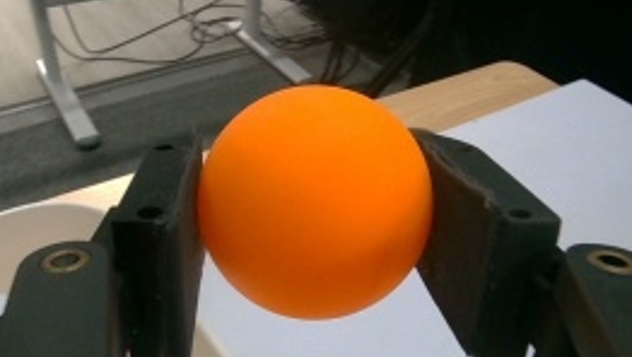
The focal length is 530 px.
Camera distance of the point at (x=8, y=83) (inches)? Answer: 69.7 inches
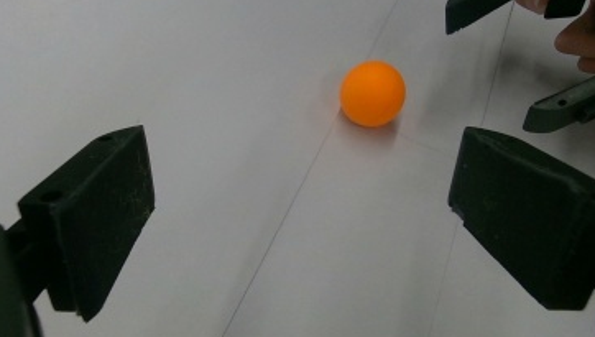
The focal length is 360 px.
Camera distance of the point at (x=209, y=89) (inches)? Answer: 9.4 inches
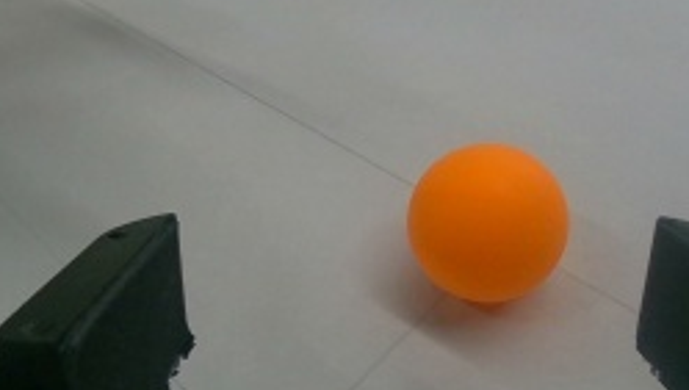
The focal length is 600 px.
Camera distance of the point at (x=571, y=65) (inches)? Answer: 9.2 inches
